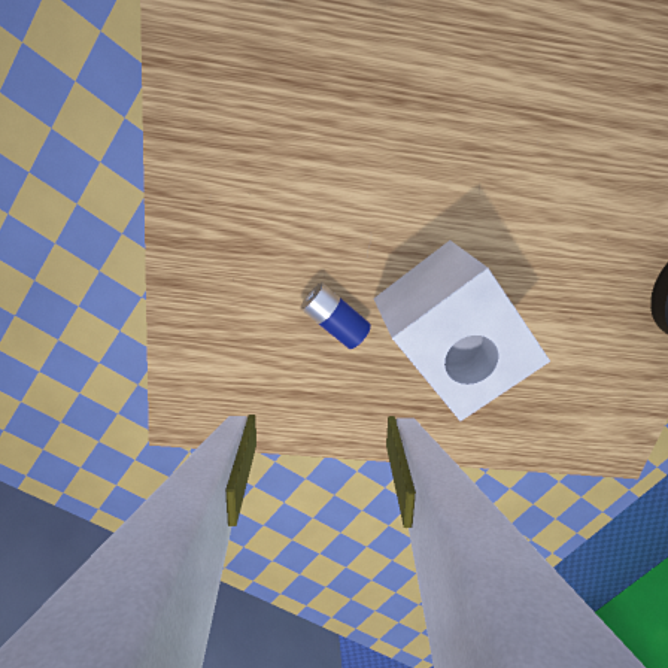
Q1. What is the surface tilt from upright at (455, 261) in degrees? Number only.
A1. 0

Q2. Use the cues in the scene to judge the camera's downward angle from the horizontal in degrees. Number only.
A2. 67

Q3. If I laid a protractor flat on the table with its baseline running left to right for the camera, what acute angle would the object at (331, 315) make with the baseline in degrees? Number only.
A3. 43

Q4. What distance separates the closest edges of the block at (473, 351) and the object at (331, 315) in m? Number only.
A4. 0.013

